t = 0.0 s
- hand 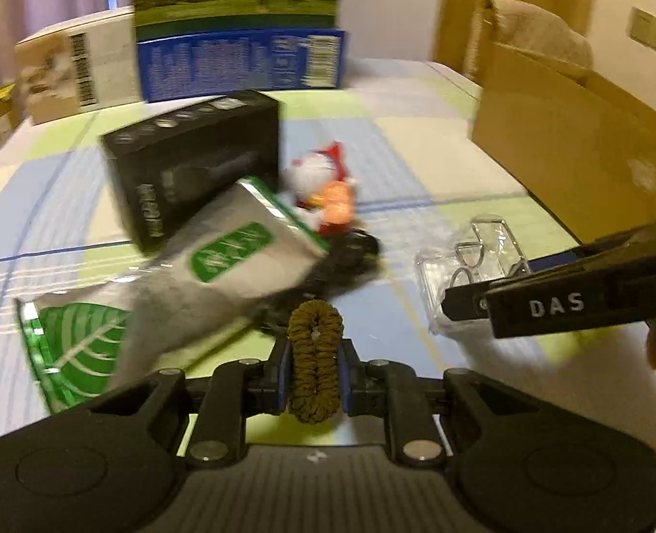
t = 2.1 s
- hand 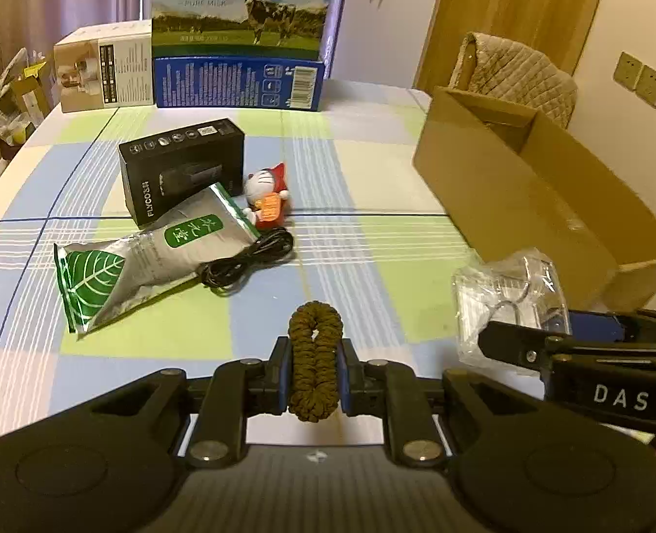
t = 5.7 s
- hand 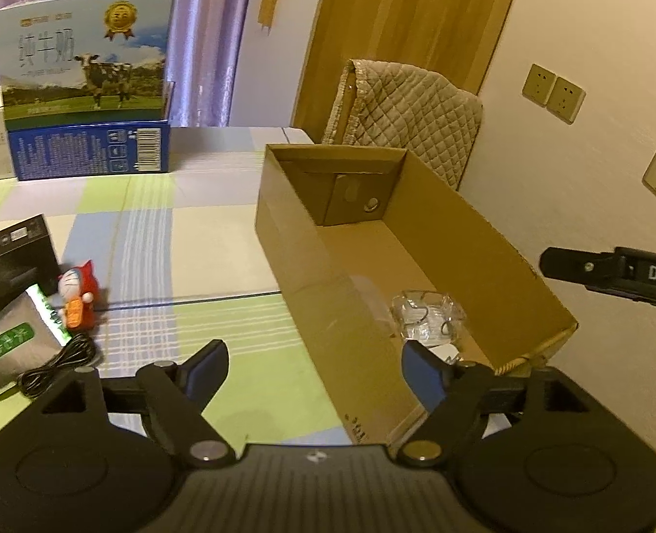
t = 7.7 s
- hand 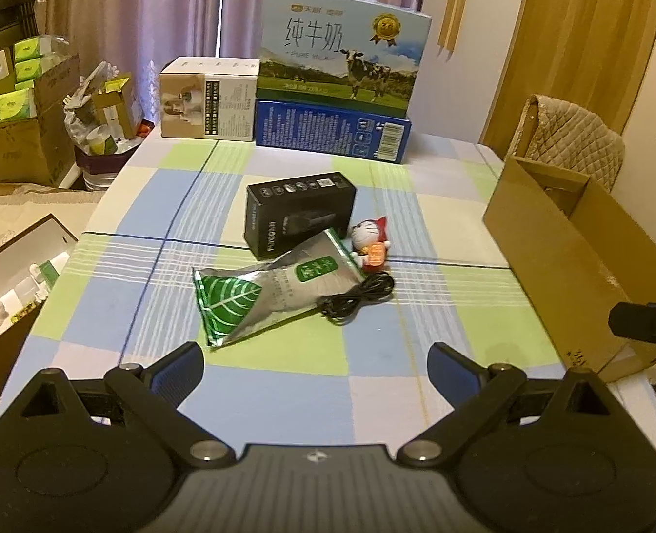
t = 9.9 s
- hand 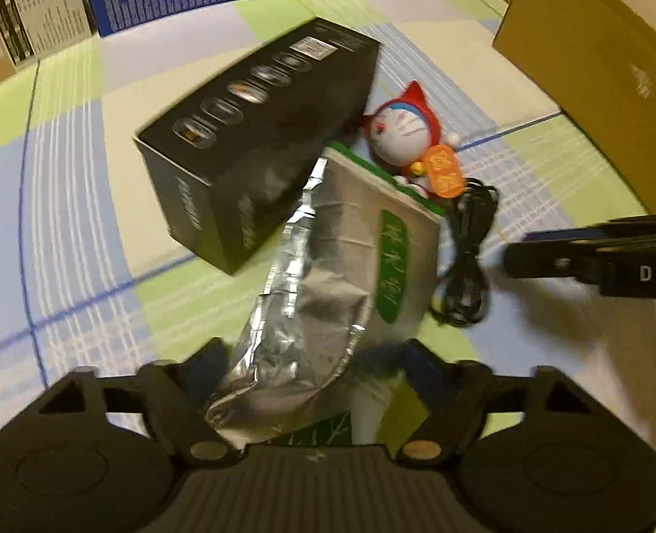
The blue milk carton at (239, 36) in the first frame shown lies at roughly 15 in from the camera.
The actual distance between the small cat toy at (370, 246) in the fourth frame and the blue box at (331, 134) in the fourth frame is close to 12 in.
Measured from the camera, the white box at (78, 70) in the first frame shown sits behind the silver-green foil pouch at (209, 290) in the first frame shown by 7 in.
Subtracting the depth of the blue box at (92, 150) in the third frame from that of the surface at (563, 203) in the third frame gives 9 in.
